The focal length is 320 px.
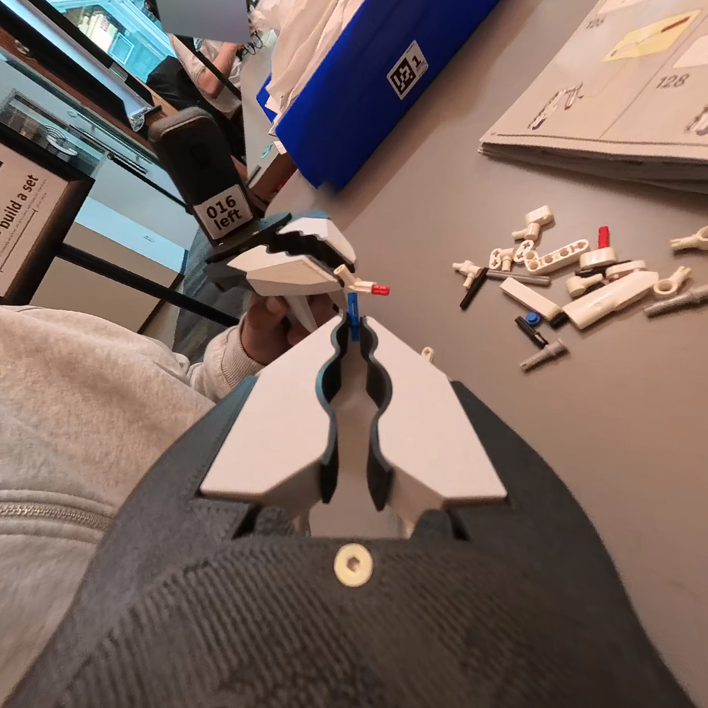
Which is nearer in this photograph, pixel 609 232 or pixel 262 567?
pixel 262 567

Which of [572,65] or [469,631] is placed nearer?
[469,631]

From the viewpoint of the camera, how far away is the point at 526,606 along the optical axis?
47 millimetres

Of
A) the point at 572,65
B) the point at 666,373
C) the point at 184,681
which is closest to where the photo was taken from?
the point at 184,681

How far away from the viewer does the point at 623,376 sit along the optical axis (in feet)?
0.484

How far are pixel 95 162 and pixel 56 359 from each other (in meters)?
4.748

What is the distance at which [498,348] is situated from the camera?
0.192 meters

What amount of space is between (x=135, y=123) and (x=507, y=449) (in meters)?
0.669

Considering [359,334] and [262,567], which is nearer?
[262,567]

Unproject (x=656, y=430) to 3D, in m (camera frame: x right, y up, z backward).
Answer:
(0.128, -0.032, -0.134)

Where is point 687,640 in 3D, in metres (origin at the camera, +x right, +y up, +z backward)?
(0.115, -0.099, -0.112)

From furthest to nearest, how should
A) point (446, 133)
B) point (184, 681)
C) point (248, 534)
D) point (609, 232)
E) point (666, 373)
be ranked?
point (446, 133)
point (609, 232)
point (666, 373)
point (248, 534)
point (184, 681)

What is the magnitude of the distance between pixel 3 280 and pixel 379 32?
0.554 metres

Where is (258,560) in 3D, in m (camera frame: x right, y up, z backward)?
(-0.015, -0.033, -0.051)

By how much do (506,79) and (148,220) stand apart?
4442mm

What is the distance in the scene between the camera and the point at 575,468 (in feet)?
0.487

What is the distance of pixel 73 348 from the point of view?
10.56 inches

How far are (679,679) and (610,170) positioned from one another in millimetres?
228

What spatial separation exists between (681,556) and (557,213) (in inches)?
7.09

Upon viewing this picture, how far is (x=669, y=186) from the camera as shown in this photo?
159mm

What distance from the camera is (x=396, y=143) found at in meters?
0.349

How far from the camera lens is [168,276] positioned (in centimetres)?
357.9

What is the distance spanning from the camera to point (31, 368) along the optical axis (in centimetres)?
24.7
